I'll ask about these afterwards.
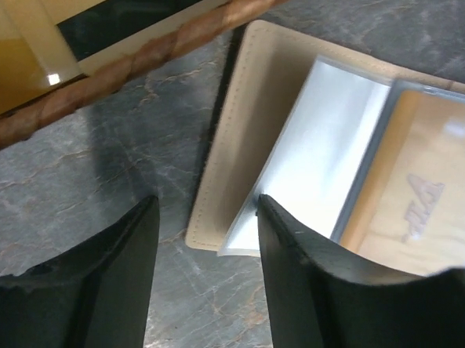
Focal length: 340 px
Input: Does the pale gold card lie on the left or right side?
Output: right
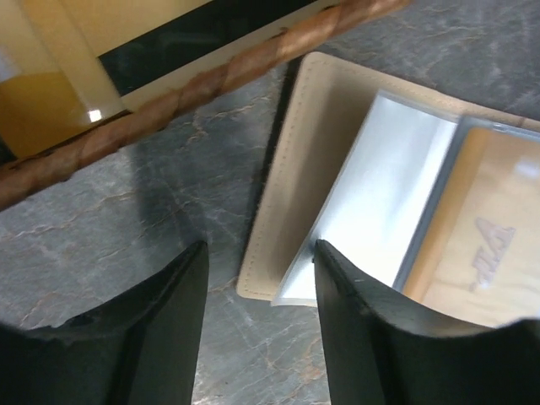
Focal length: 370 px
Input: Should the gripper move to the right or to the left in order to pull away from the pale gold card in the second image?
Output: left
